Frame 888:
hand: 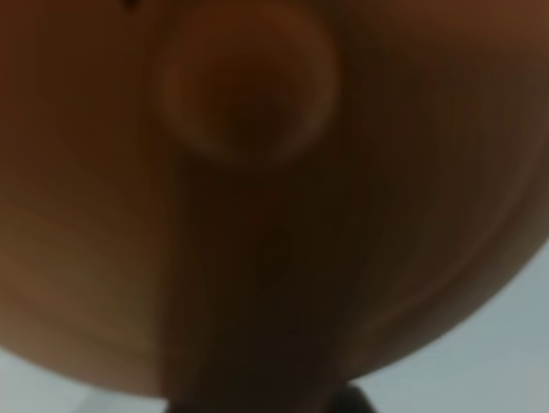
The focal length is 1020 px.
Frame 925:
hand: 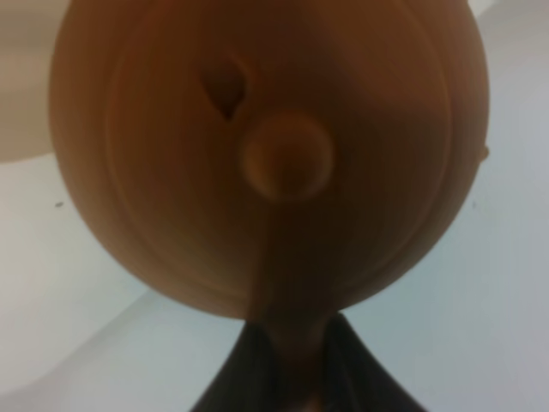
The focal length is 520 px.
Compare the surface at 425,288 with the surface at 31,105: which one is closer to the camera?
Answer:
surface at 31,105
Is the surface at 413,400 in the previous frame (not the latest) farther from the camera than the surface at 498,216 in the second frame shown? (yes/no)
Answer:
yes
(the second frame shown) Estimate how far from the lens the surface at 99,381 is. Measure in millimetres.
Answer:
461
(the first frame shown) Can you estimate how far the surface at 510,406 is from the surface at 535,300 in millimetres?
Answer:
52
